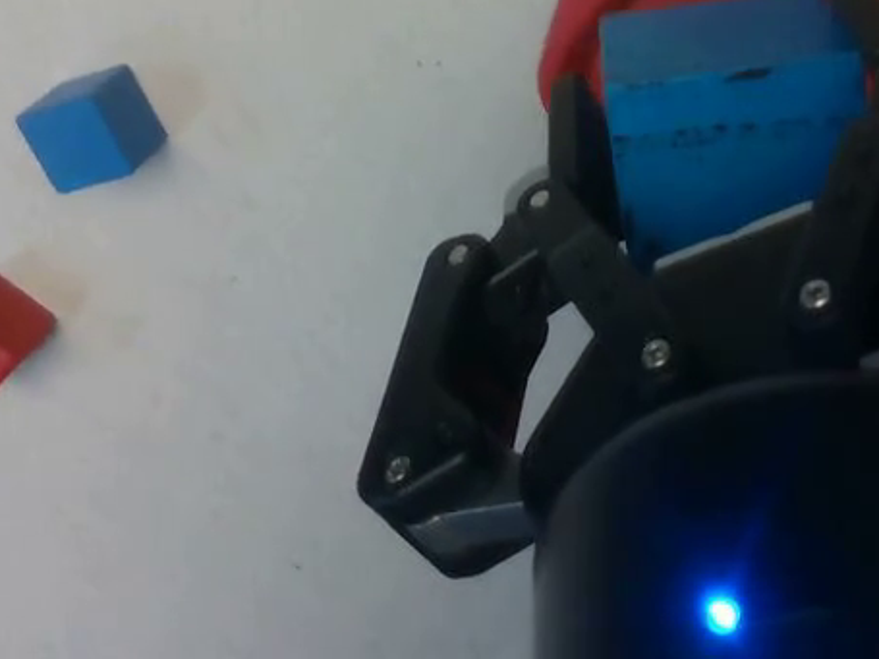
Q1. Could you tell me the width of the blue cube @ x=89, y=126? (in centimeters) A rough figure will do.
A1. Something like 4 cm.

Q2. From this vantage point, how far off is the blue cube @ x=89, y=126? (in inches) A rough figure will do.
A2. I'd estimate 15 in.

